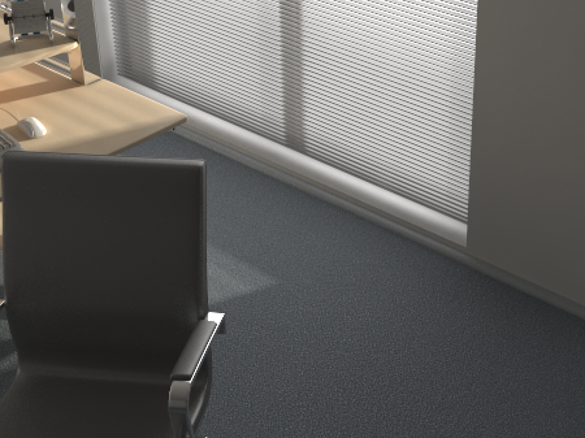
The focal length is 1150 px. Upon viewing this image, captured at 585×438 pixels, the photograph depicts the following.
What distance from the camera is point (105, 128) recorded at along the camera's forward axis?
348cm

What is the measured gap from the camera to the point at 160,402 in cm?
280

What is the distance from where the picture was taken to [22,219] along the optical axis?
274cm

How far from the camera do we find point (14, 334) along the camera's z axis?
2846 millimetres

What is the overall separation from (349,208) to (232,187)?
0.49 meters

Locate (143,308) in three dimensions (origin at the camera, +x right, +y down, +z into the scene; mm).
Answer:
(-349, 208, 2741)

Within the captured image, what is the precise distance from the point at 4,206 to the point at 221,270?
1.44 metres

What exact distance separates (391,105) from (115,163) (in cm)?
165

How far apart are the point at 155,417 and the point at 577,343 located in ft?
5.11

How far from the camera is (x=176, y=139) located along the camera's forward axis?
16.1 feet

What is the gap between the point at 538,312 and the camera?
12.6 feet

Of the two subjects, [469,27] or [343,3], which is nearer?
[469,27]

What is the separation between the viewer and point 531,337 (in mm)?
3734

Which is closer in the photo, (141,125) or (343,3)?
(141,125)

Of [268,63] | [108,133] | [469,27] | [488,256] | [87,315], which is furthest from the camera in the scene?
[268,63]

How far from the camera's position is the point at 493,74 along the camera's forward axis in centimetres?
365

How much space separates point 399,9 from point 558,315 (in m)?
1.15

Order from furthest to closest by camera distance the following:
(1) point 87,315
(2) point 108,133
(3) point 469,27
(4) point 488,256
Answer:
(4) point 488,256 > (3) point 469,27 > (2) point 108,133 > (1) point 87,315

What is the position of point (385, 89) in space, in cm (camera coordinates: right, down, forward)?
(33, -46, 409)

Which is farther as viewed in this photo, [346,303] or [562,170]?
[346,303]

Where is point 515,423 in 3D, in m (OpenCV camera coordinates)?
(0.65, 0.59, 3.41)

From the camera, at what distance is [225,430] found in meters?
3.43

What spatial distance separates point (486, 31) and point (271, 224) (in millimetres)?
1185
